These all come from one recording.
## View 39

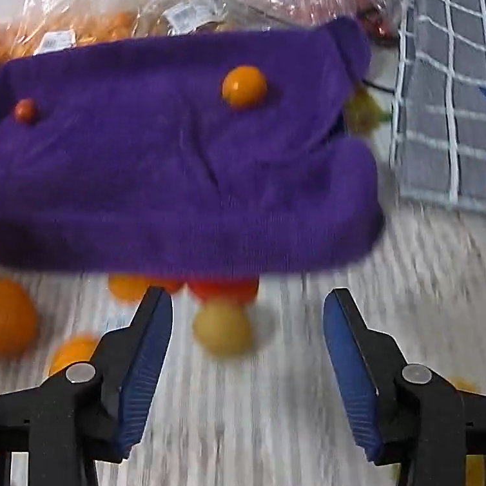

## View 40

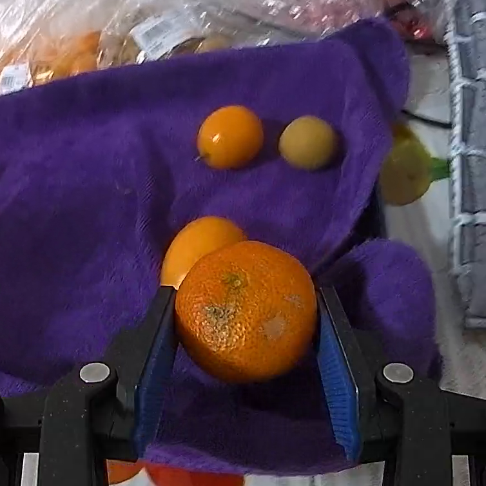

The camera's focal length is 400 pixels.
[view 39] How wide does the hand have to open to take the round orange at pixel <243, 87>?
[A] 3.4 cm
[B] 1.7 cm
A
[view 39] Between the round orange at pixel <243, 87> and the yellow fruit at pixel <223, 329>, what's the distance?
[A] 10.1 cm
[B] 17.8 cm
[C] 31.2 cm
B
